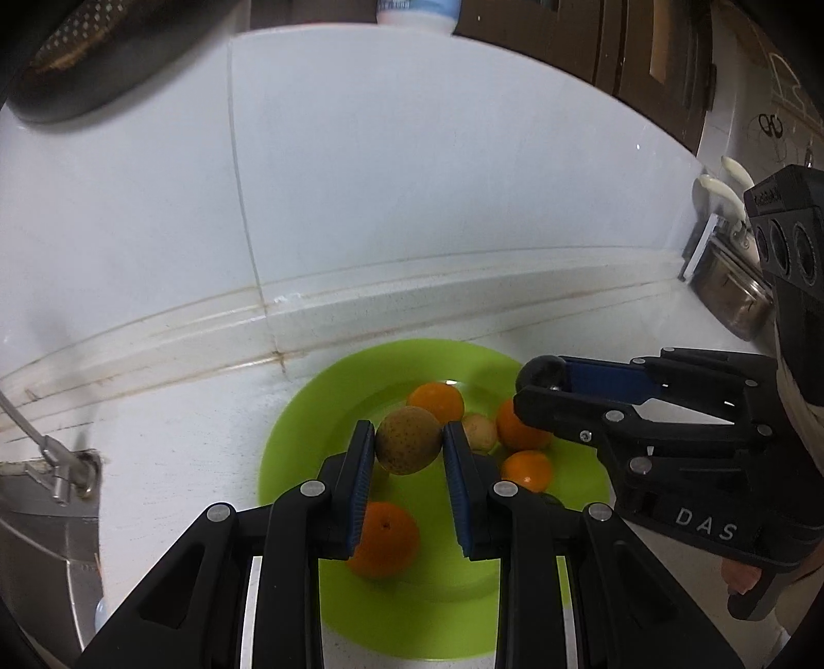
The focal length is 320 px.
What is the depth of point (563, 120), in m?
0.195
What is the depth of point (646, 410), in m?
0.233
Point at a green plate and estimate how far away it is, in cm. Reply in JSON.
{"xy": [439, 609], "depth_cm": 12.3}
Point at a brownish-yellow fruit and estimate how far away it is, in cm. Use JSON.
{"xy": [407, 440], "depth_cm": 10.8}
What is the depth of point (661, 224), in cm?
34.6
